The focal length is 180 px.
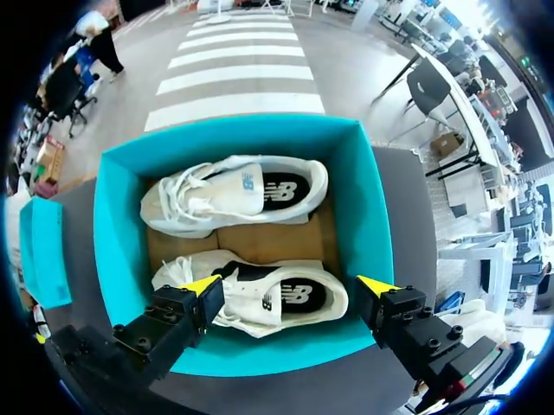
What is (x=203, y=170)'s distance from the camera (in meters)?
0.205

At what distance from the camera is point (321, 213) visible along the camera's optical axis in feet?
1.053

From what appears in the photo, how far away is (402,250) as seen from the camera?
1.157 ft

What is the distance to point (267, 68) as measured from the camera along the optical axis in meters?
1.280

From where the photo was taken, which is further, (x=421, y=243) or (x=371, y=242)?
(x=421, y=243)

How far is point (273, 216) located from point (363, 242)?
12.8cm

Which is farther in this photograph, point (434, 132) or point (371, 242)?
point (434, 132)

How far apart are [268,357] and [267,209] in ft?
0.670

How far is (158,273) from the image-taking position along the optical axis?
0.211 m

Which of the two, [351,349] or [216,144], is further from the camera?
[216,144]

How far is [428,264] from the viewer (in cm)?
36.5

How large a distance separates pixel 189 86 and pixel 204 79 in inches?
5.96

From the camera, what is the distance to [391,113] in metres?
1.447

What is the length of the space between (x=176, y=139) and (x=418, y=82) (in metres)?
1.619

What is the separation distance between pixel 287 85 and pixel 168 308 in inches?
65.47

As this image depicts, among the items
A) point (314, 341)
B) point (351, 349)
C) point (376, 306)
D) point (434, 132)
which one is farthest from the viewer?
point (434, 132)

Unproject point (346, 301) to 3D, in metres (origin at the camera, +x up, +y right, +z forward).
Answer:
(-0.101, 0.065, 0.184)

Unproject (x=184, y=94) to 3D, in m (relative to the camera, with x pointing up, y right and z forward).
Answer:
(0.997, -0.881, 1.110)

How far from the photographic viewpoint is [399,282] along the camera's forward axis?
0.339 m

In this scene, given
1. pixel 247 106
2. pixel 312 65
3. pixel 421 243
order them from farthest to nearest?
pixel 312 65 → pixel 247 106 → pixel 421 243

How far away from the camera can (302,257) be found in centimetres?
30.5

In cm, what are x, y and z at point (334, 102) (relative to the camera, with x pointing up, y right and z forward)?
(95.0, 38.8, 132.9)

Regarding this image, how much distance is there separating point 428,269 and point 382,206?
348 millimetres
